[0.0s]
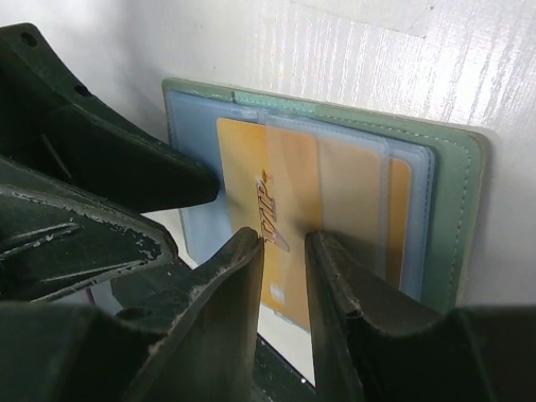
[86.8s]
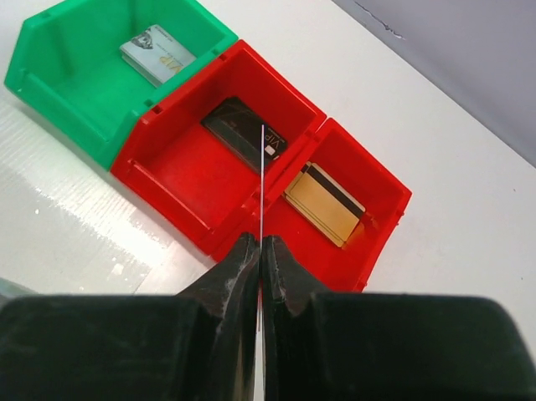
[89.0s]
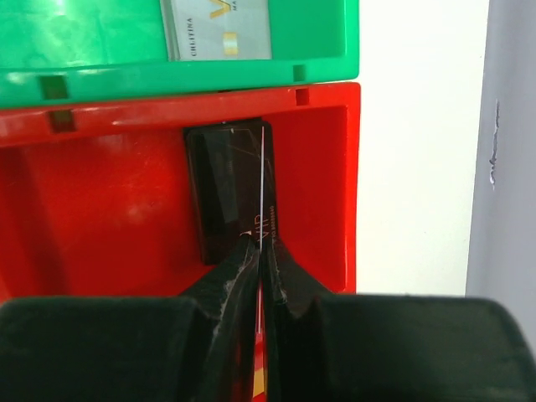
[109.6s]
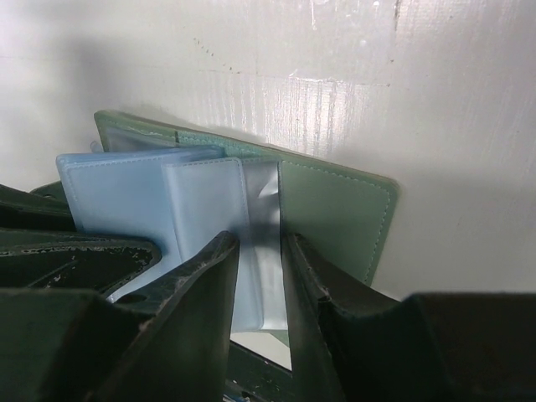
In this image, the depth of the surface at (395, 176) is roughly 4.6 inches.
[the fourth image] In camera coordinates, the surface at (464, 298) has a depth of 1.3 inches.
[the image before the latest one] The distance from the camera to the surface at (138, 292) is 7.8 inches.
